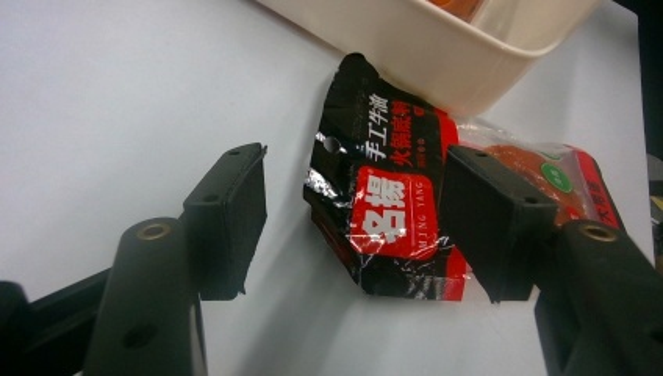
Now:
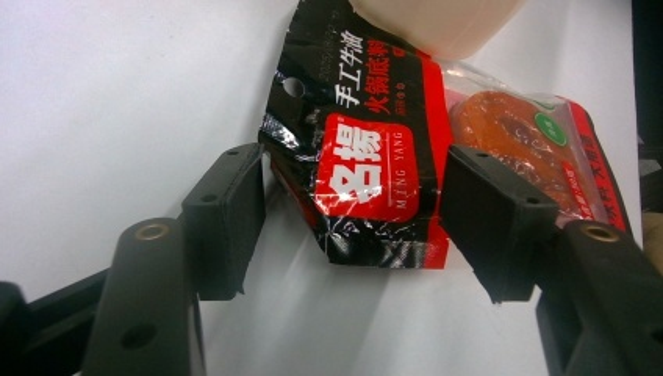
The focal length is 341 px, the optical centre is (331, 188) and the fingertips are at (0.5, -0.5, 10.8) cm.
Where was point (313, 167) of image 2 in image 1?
[348, 212]
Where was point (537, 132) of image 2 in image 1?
[543, 180]
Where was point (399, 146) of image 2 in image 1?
[420, 194]
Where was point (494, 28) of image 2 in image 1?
[508, 86]
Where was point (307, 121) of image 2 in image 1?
[343, 173]
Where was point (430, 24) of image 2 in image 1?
[446, 87]
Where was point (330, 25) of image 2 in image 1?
[360, 91]
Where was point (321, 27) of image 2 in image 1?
[352, 93]
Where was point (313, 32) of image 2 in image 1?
[346, 97]
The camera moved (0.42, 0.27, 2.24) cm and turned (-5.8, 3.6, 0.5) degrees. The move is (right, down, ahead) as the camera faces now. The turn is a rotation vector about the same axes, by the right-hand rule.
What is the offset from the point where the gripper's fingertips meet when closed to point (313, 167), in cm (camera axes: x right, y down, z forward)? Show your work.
Same point in image 1: (348, 212)
Lens distortion: small
Without the rotation = (348, 212) rotated by (5.8, -3.6, -0.5) degrees = (327, 177)
Parallax in x = 327 - 313 = 14 px
Pixels from centre = 327 - 331 = -4 px
Depth = (focal length * move right - pixels from centre * move ahead) / parallax = (341 * 0.42 - (-4) * 2.24) / 14 = (143.22 - (-8.96)) / 14 = 152.18 / 14 = 10.9 cm
Right of the camera = (x - centre x) * depth / focal length = (313 - 331) * 10.9 / 341 = -0.6 cm
Down from the camera = (y - centre y) * depth / focal length = (167 - 188) * 10.9 / 341 = -0.7 cm
From the fingertips = (right, down, depth) - fingertips = (-0.6, -0.7, 10.9) - (0.5, -0.5, 10.8) = (-1.1, -0.2, 0.1) cm
If I closed now, would that point be between the fingertips? yes
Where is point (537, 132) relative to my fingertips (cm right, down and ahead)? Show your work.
Same point in image 1: (543, 180)
Lens distortion: small
Without the rotation = (543, 180) rotated by (5.8, -3.6, -0.5) degrees = (516, 144)
Parallax in x = 516 - 537 = -21 px
Pixels from centre = 516 - 331 = 185 px
Depth = (focal length * move right - pixels from centre * move ahead) / parallax = (341 * 0.42 - 185 * 2.24) / (-21) = (143.22 - 414.4) / (-21) = -271.18 / (-21) = 12.9 cm
Right of the camera = (x - centre x) * depth / focal length = (537 - 331) * 12.9 / 341 = 7.8 cm
Down from the camera = (y - centre y) * depth / focal length = (132 - 188) * 12.9 / 341 = -2.1 cm
From the fingertips = (right, down, depth) - fingertips = (7.8, -2.1, 12.9) - (0.5, -0.5, 10.8) = (7.3, -1.6, 2.1) cm
If I closed now, would that point be between the fingertips? no
